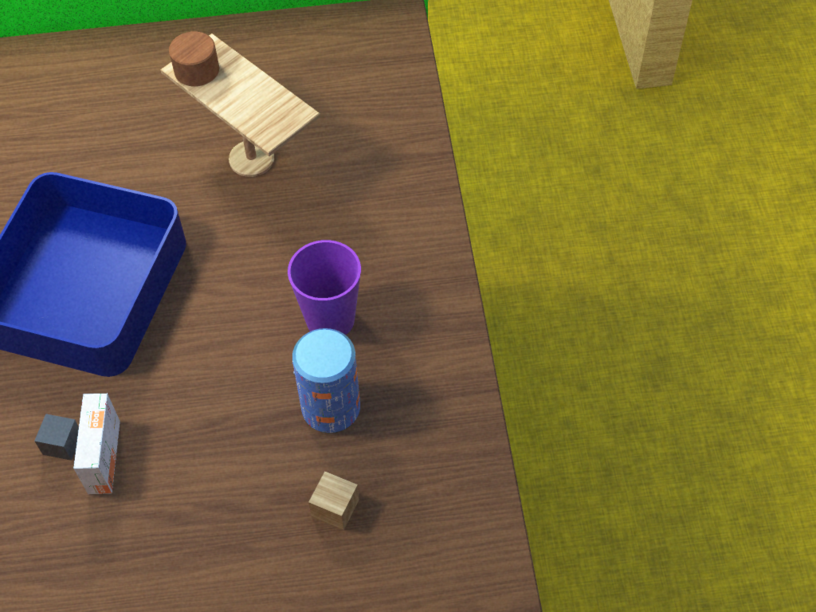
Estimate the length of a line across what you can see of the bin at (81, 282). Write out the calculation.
Physical size ≈ 23.1 cm
Opposite edges: (60, 365), (107, 184)
Size in pixels = √((107 - 60)² + (365 - 184)²) = 187 px
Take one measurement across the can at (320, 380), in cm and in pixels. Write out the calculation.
Physical size ≈ 6.4 cm
Opposite edges: (296, 383), (357, 377)
Size in pixels = √((357 - 296)² + (383 - 377)²) = 61 px
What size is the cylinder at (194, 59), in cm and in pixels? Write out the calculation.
Physical size ≈ 6.5 cm
Opposite edges: (187, 32), (201, 85)
Size in pixels = √((201 - 187)² + (85 - 32)²) = 55 px
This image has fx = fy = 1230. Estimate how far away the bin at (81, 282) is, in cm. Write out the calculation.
Depth = focal length × physical size / size in pixels = 1230 × 23.1 / 187 = 151.9 cm
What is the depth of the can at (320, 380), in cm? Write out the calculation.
Depth = focal length × physical size / size in pixels = 1230 × 6.4 / 61 = 129.0 cm
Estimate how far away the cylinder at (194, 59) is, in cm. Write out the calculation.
Depth = focal length × physical size / size in pixels = 1230 × 6.5 / 55 = 145.4 cm
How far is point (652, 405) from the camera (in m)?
2.269
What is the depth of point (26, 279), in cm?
148.2
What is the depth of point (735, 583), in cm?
208.3
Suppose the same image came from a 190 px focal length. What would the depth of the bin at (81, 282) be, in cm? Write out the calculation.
Depth = focal length × physical size / size in pixels = 190 × 23.1 / 187 = 23.5 cm
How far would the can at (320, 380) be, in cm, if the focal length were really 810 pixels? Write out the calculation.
Depth = focal length × physical size / size in pixels = 810 × 6.4 / 61 = 85.0 cm
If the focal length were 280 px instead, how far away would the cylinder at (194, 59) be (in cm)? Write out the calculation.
Depth = focal length × physical size / size in pixels = 280 × 6.5 / 55 = 33.1 cm
